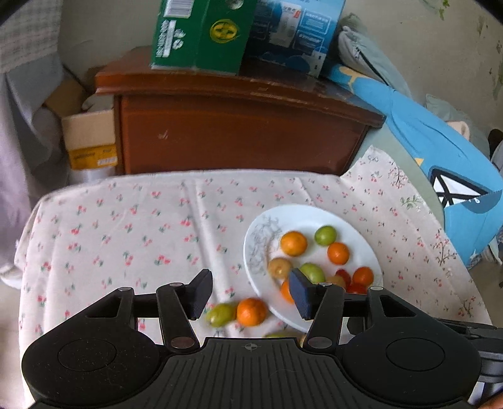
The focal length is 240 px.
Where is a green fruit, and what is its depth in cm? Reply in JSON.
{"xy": [325, 235], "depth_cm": 31.1}
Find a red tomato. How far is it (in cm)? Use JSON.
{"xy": [343, 273], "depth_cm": 27.8}
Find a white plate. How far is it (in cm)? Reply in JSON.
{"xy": [264, 233], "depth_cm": 30.9}
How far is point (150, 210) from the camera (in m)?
0.301
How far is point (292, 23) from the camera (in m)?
0.396
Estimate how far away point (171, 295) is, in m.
0.090
